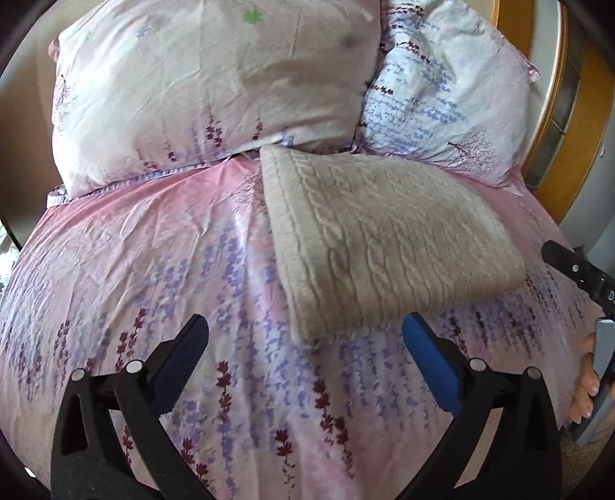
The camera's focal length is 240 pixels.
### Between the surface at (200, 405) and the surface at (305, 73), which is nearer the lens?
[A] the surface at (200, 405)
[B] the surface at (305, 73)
[A] the surface at (200, 405)

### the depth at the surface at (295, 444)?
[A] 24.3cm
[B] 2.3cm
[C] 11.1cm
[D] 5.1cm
[C] 11.1cm

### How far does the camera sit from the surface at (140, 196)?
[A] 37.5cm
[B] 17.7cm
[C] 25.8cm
[C] 25.8cm

